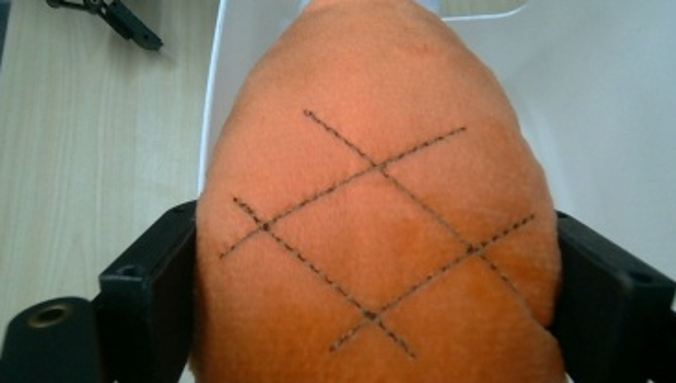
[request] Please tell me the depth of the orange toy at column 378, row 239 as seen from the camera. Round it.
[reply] Around 7 cm.
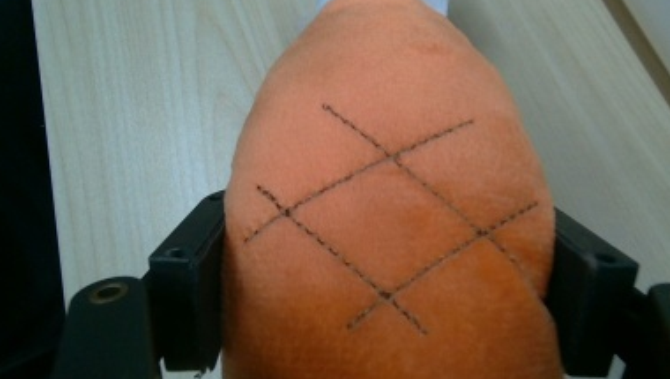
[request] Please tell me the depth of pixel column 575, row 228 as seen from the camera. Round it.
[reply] Around 8 cm.
